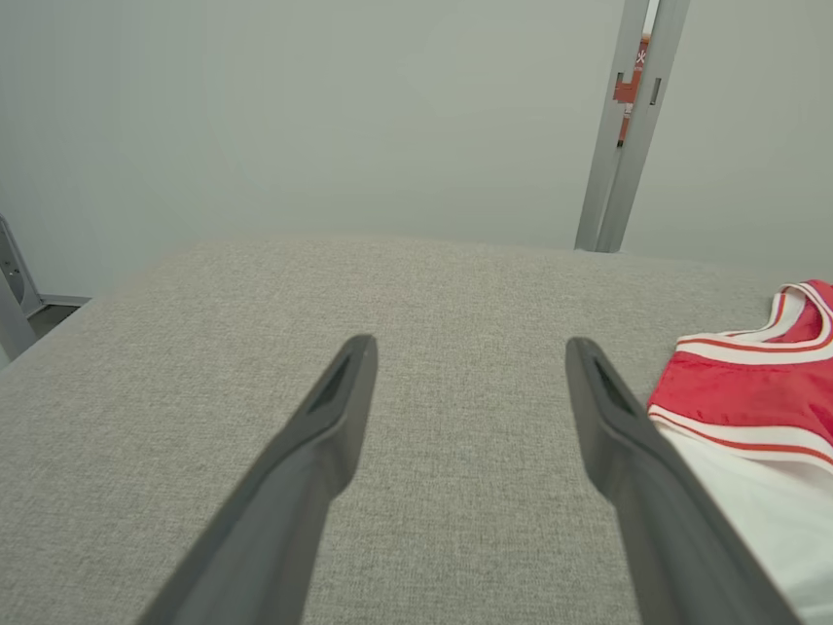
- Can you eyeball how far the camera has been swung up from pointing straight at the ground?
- approximately 56°
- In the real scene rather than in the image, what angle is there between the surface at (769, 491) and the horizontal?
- approximately 22°
